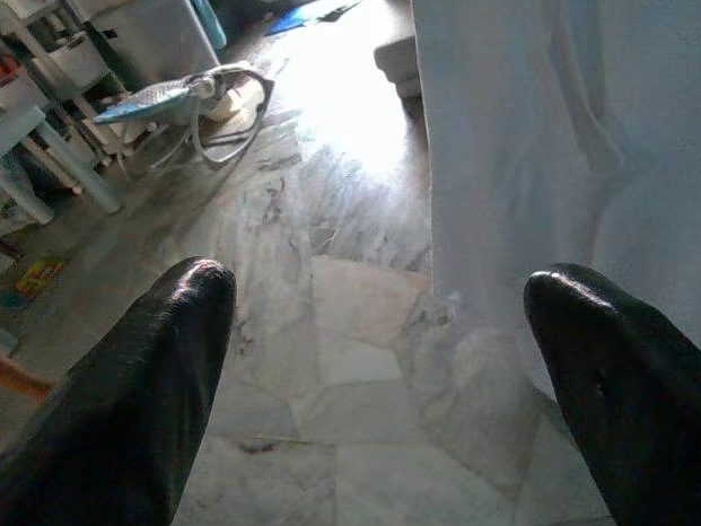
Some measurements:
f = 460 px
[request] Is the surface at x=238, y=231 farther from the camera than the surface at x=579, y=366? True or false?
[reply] true
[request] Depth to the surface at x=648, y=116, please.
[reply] 31.1 cm
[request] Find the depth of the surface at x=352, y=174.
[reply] 135.9 cm
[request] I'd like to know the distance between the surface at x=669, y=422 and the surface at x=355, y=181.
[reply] 129.9 cm
